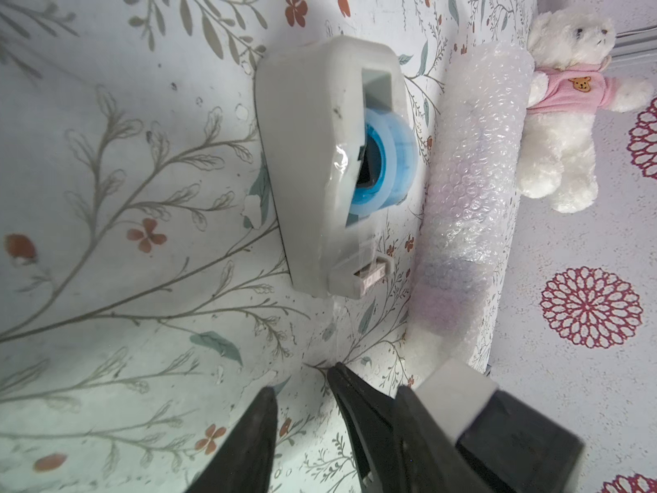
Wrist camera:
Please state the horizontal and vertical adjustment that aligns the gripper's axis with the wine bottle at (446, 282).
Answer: 3.9 in right / 2.2 in down
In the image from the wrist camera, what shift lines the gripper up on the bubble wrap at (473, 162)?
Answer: 4.6 in right / 1.6 in up
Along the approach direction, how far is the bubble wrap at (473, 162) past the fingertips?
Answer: 7.1 in
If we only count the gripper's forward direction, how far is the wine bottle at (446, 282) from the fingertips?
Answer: 5.8 in
